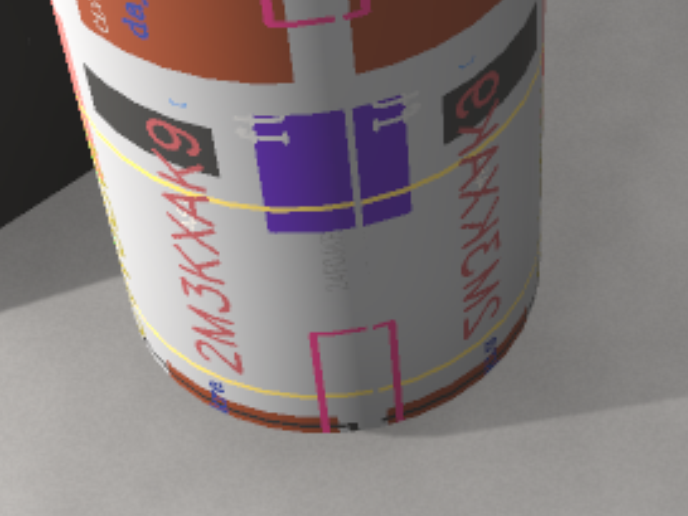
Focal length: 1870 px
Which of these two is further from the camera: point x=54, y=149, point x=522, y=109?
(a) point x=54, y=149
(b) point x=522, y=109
a
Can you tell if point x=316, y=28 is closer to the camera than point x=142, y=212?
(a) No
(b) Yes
b
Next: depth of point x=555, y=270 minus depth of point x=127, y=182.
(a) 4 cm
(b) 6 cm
b
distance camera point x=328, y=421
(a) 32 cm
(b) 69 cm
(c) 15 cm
a
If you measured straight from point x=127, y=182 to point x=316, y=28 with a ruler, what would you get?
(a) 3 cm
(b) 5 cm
b
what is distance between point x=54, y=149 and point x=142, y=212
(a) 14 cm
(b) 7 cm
b
